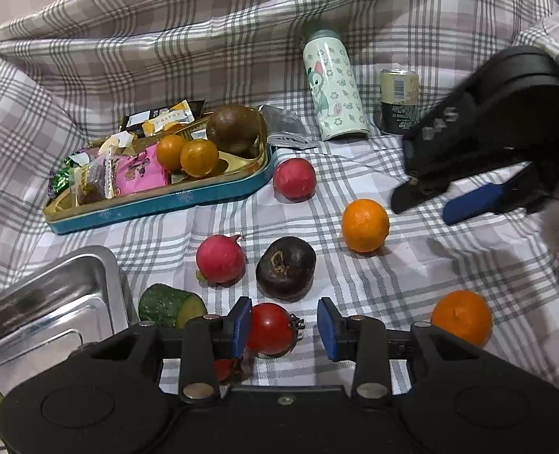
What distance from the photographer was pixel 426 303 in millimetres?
186

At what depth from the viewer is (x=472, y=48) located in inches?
11.69

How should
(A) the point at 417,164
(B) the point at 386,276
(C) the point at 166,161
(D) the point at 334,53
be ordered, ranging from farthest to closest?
(D) the point at 334,53 → (C) the point at 166,161 → (B) the point at 386,276 → (A) the point at 417,164

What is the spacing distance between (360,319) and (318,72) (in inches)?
13.57

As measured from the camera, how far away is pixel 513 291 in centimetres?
17.6

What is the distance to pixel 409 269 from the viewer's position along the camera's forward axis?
210 mm

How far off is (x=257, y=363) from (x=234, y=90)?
40.4cm

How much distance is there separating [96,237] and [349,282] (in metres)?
0.26

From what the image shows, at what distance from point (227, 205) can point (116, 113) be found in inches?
11.88

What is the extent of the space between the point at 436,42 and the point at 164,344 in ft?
1.52

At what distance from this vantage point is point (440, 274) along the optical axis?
20.2 cm

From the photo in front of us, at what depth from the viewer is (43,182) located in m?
0.33

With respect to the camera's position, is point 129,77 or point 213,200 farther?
point 129,77

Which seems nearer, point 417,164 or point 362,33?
point 417,164

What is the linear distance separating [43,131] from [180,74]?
9.60 inches

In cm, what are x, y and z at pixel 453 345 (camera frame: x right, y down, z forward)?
(5.4, 3.7, 7.5)

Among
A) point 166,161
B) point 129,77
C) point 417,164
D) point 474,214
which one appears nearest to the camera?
point 417,164

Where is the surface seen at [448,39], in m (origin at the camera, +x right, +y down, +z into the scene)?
(0.238, -0.271, 0.305)

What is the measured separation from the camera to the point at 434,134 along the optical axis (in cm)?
10.4

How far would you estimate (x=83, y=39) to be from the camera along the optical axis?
0.995ft

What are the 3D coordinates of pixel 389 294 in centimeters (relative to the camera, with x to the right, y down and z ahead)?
(7.8, 4.8, 19.6)

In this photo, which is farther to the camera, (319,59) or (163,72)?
(163,72)

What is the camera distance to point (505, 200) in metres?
0.14
